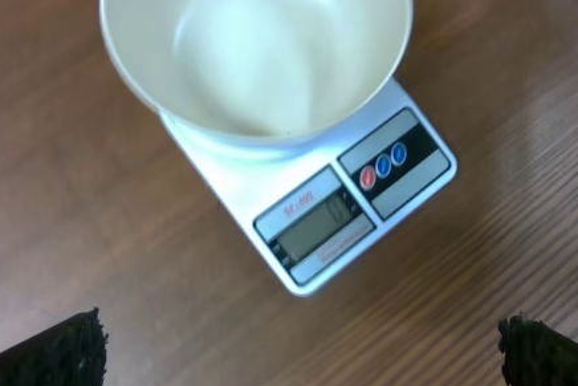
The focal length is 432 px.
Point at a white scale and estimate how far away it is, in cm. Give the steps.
Pixel: (245, 184)
Edge pixels: (228, 210), (397, 83)
Size in pixels = sqrt((397 - 228)**2 + (210 - 83)**2) = 211 px
Actual size ~ 15.1 cm
Distance = focal length * actual size / size in pixels = 432 * 15.1 / 211 = 30.9 cm
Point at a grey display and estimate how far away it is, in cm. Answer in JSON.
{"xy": [316, 228], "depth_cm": 29.3}
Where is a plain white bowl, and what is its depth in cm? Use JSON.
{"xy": [261, 40], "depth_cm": 29.7}
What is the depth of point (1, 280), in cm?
28.9
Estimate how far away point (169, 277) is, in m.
0.297
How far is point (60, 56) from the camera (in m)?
0.325
